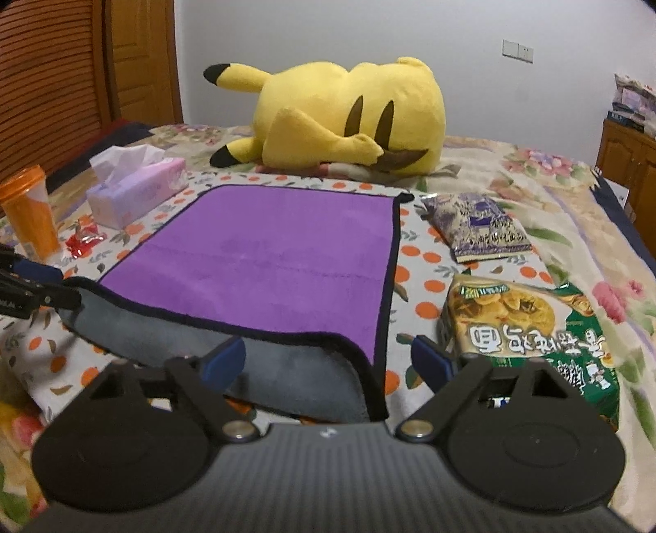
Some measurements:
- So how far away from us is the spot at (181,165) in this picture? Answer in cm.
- 44.6 cm.
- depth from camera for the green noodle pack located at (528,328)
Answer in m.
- 0.176 m.
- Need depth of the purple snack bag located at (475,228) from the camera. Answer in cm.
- 31.8 cm.
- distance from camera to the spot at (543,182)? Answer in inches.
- 23.5 in.
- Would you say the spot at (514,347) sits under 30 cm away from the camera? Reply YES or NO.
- YES.
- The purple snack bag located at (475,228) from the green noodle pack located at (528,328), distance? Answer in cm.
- 16.9 cm.
